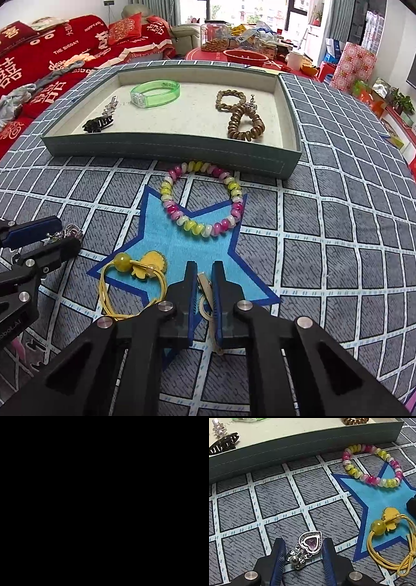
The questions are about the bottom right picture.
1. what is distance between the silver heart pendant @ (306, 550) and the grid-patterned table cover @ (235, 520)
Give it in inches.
About 2.6 in apart.
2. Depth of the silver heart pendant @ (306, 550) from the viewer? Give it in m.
I'd say 0.124 m.
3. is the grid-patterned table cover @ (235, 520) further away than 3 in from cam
Yes
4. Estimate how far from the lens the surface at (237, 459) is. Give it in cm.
About 14.8 cm.
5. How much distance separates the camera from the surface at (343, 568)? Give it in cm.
I'd say 8.9 cm.
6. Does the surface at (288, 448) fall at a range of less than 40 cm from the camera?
Yes
